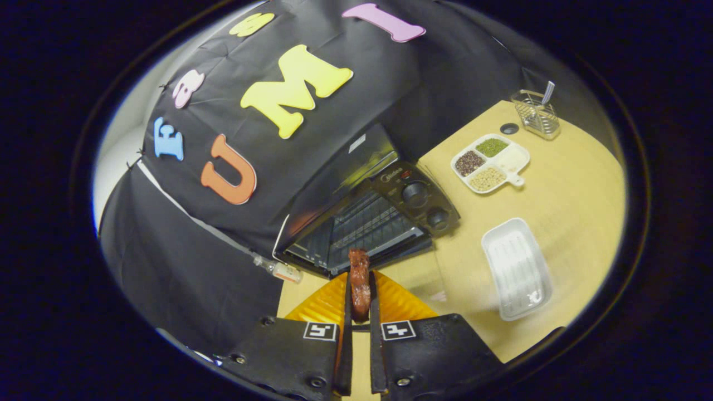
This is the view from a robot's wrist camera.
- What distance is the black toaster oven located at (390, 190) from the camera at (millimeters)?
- 232 mm
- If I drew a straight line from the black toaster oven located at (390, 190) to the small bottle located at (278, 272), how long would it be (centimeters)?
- 51.6 cm
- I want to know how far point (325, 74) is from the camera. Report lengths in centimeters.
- 42.3 cm
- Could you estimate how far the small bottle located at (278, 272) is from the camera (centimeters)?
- 53.4 cm
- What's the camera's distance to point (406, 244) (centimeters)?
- 33.0 cm
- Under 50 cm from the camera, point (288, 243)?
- yep
